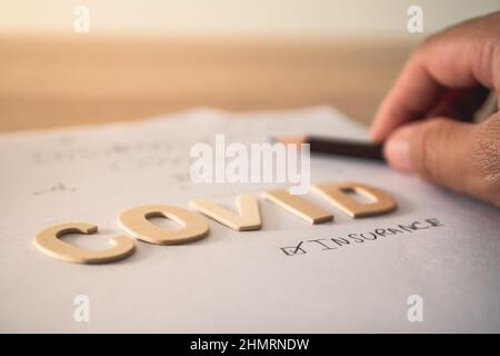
What's the camera depth reading for the wooden block letter at pixel [77, 253]?
(A) 0.137 m (B) 0.261 m
(B) 0.261 m
What's the camera depth reading for the spot at [257, 231]?
(A) 0.146 m (B) 0.550 m (C) 0.284 m
(C) 0.284 m
What's the camera depth reading for the spot at [67, 139]?
(A) 0.381 m (B) 0.198 m
(A) 0.381 m
What's the camera depth reading for the spot at [183, 191]?
(A) 0.320 m (B) 0.085 m (C) 0.165 m
(A) 0.320 m
What's the camera depth reading for the spot at [419, 99]?
(A) 0.943 m (B) 0.232 m (C) 0.370 m (D) 0.591 m
(C) 0.370 m
Between the wooden block letter at pixel [77, 253] and the spot at [67, 139], how far is it?
(A) 0.129 m (B) 0.282 m
(A) 0.129 m
